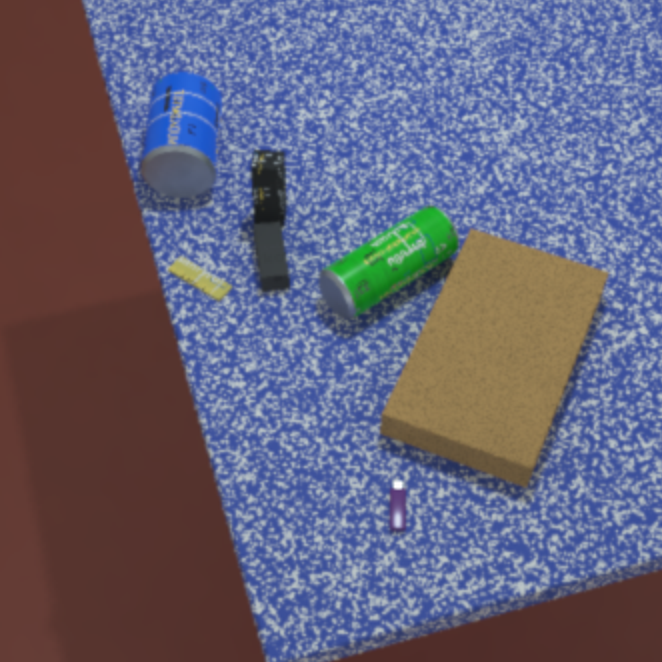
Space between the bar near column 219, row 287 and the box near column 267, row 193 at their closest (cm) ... 7 cm
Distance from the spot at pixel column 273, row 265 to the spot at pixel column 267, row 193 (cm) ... 7 cm
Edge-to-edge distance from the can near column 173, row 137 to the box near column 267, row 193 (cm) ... 4 cm
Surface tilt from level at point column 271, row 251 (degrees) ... 0°
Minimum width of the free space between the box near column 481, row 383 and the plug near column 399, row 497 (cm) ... 4 cm
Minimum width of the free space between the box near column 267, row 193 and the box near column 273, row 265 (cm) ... 1 cm
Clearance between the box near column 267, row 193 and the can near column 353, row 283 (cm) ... 9 cm
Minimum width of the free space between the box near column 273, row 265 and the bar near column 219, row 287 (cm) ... 3 cm
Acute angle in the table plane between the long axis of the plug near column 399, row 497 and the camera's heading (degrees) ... 1°
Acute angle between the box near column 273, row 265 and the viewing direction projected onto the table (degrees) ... 9°
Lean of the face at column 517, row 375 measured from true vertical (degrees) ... 90°
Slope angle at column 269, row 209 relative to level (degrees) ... 90°
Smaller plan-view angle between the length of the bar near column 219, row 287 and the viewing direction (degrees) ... 55°
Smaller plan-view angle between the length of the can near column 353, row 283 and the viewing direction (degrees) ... 51°
